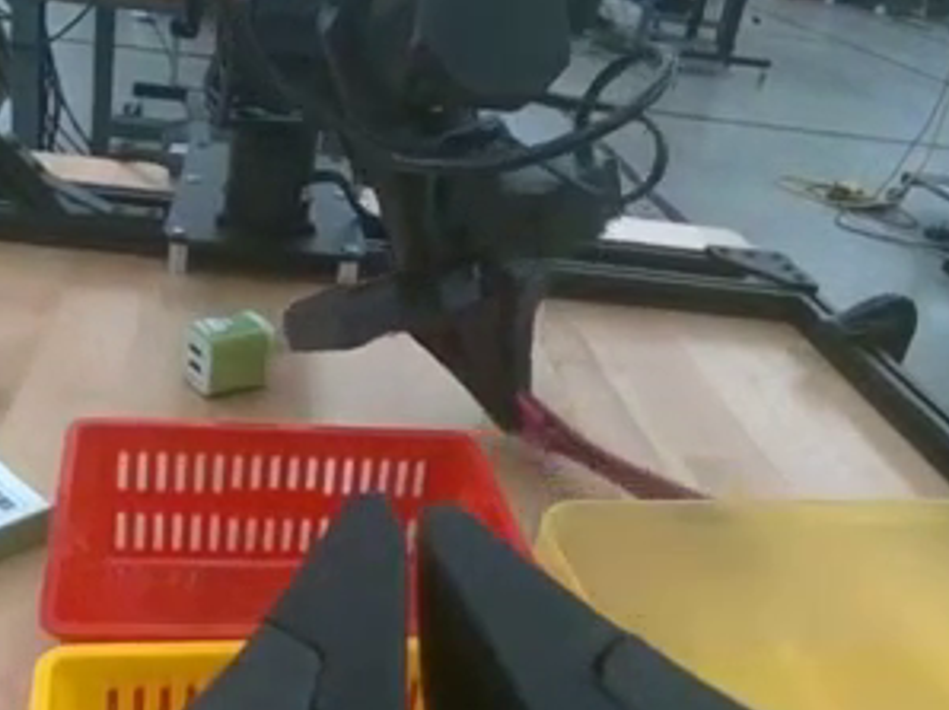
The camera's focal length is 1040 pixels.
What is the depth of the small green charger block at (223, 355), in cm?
50.7
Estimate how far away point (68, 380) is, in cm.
51.6
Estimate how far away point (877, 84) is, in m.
4.514
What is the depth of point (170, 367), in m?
0.544
